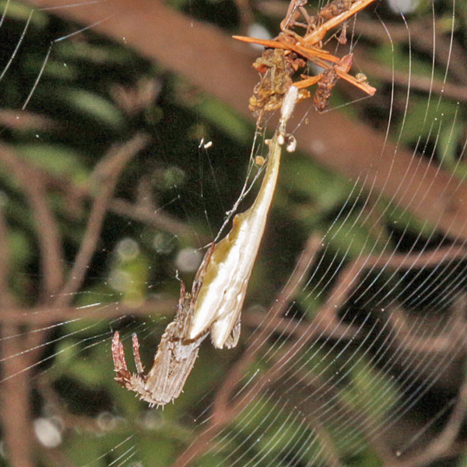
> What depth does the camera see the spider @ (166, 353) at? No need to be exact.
Approx. 6 centimetres.
